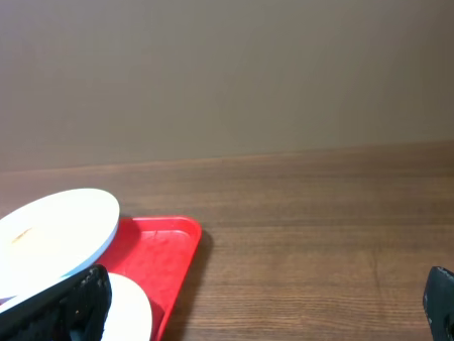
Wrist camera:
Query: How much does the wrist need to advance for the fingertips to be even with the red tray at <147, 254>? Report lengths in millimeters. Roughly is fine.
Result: 236
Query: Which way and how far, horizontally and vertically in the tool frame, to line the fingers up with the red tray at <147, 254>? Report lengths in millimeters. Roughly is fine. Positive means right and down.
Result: [-145, 193]
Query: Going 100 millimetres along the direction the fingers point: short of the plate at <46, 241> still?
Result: Yes.
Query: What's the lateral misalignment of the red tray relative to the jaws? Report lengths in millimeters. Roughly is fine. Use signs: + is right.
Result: -145
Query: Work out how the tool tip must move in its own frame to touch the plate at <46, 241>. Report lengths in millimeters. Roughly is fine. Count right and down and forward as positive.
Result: [-292, 202, 270]
